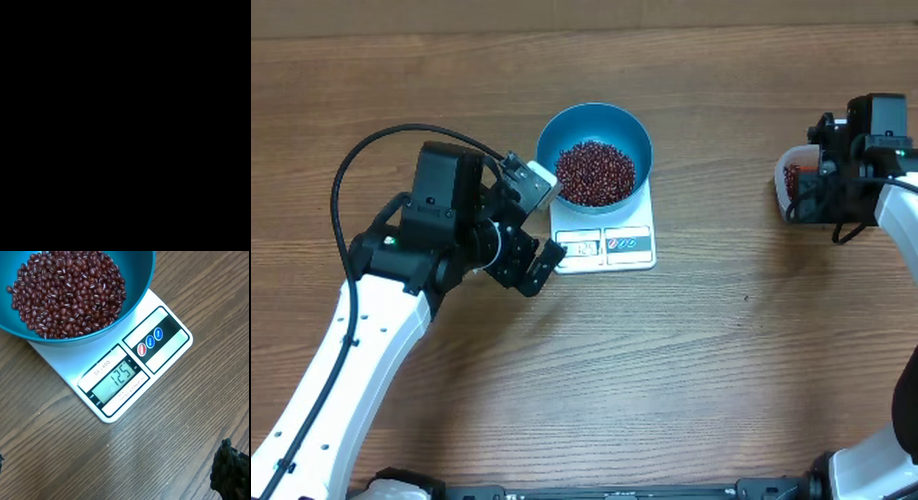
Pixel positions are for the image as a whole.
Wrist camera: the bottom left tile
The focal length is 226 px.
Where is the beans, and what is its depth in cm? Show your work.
Position in the image: (69, 288)
Edges: (12, 295), (126, 295)
Apparent size = 126 - 12 = 114 px
Actual size ~ 12.3 cm
Depth = focal length * actual size / apparent size = 226 * 12.3 / 114 = 24.4 cm
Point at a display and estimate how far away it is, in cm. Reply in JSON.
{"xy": [116, 379], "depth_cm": 25.9}
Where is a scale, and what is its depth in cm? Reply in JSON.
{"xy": [164, 341], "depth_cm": 27.2}
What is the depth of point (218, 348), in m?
0.29
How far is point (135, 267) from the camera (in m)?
0.23
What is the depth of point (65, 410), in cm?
26.5
